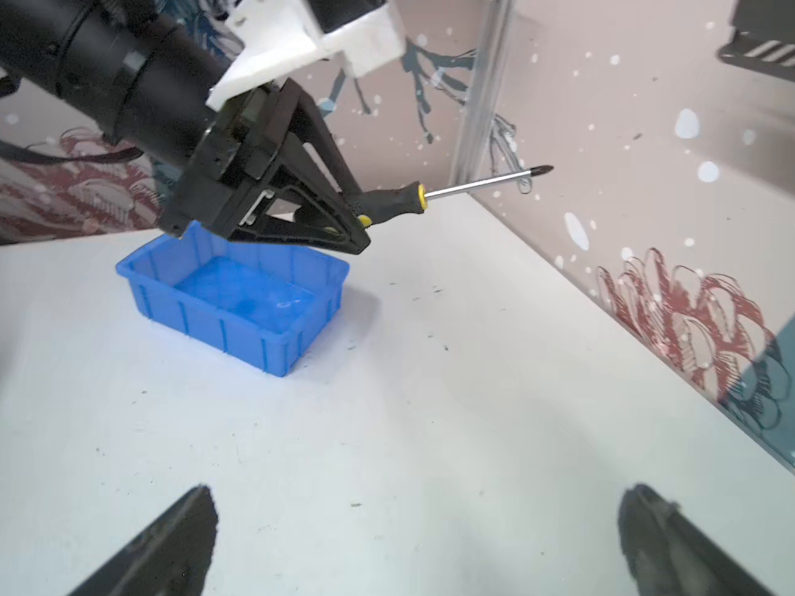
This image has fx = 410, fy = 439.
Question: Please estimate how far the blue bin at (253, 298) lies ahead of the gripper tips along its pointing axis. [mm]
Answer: 359 millimetres.

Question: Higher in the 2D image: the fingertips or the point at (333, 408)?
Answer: The point at (333, 408).

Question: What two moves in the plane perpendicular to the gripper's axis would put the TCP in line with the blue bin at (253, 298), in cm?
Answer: Left: 19.2 centimetres, down: 15.7 centimetres.

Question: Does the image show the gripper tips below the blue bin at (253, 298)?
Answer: Yes.

